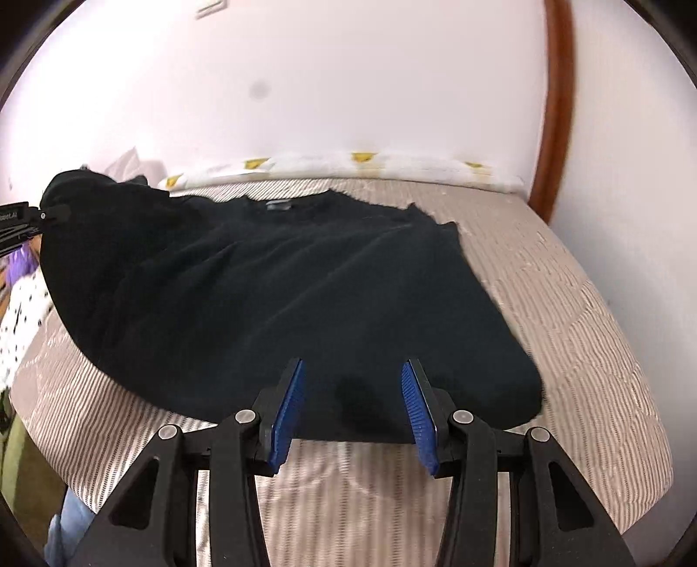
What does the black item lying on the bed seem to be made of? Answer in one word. Fabric
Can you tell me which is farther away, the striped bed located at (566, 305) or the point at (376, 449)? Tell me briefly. The striped bed located at (566, 305), it's more distant.
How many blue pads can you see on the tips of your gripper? Two blue pads
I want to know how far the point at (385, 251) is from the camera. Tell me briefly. 24.9cm or so.
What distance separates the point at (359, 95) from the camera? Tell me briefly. The depth is 45.6cm.
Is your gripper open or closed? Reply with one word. Open
